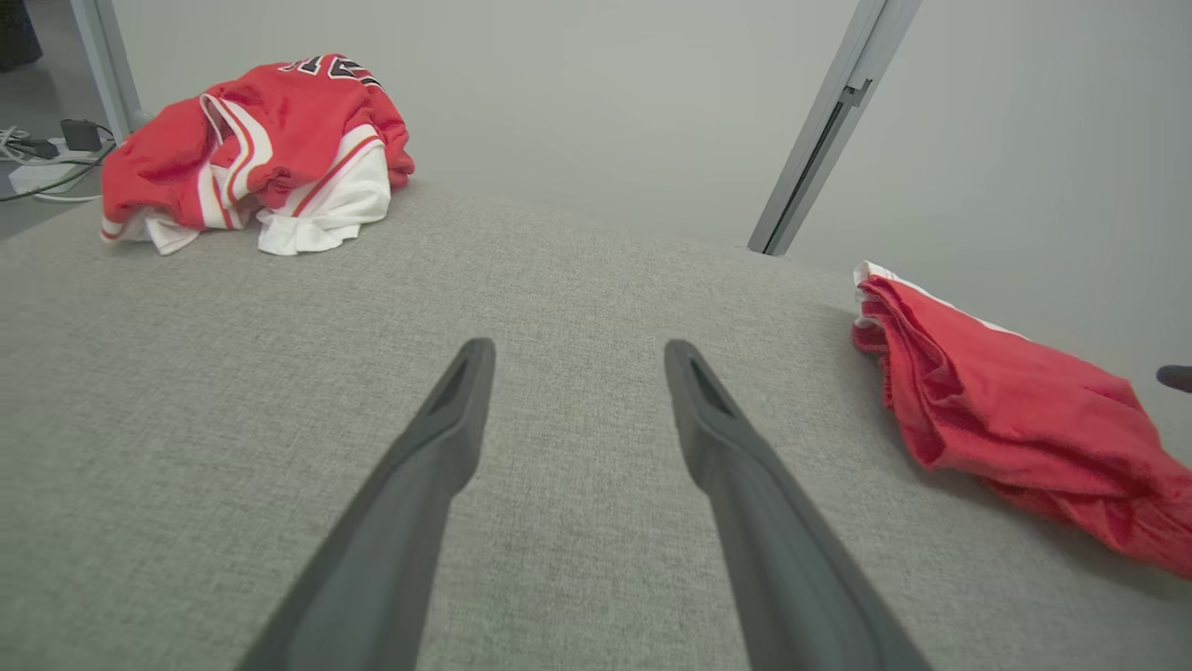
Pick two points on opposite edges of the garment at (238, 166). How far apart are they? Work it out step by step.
Physical size ≈ 18.6 cm
Edge pixels: (102, 189), (407, 138)
Size in the image = √((407 - 102)² + (189 - 138)²) = 309 px
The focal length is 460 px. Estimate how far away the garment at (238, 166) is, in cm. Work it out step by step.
Distance = focal length · physical size / size in the image = 460 · 18.6 / 309 = 27.7 cm
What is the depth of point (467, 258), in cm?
29.0
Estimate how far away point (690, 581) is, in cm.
15.9
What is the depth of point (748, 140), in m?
0.620
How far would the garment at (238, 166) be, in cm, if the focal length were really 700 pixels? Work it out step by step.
Distance = focal length · physical size / size in the image = 700 · 18.6 / 309 = 42.1 cm
